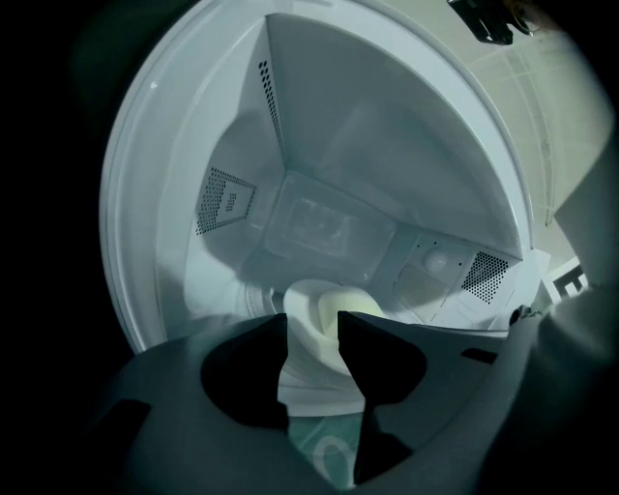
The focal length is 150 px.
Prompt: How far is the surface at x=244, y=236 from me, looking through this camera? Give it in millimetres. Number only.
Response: 225

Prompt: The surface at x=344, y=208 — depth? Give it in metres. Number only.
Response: 0.309

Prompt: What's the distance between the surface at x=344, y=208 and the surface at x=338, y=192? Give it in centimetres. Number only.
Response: 3.7

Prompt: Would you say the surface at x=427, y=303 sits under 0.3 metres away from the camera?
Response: yep

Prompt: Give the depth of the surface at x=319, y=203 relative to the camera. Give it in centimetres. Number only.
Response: 30.1

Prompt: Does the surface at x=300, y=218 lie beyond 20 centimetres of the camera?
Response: yep

